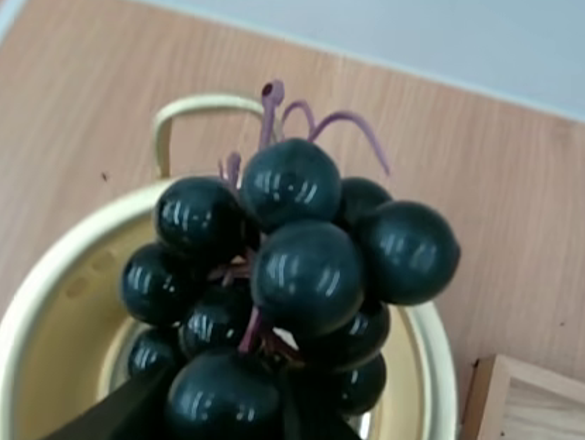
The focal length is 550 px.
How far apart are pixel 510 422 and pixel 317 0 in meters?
0.252

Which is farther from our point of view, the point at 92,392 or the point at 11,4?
the point at 11,4

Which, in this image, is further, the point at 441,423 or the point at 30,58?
the point at 30,58

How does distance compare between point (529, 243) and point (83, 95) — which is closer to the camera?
point (529, 243)

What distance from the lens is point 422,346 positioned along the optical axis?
236 millimetres

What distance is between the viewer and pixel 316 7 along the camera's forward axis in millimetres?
320

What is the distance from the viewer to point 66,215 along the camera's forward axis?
36.4 cm

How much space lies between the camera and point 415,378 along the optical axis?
231 millimetres

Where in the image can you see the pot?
(31,330)

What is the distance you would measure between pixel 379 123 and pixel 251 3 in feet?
0.382

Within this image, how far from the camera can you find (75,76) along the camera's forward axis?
42.0 centimetres

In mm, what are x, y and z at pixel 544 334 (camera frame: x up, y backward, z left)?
(-66, -309, -144)

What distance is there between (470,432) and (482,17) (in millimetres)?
215

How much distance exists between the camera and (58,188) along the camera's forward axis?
1.229 ft

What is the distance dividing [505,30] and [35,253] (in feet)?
1.015

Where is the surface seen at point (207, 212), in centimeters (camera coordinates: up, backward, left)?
(0.2, -11.8, 1.8)

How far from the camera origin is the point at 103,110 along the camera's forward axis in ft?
1.323

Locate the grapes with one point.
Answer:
(282, 274)

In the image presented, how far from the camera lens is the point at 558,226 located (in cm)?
33.9
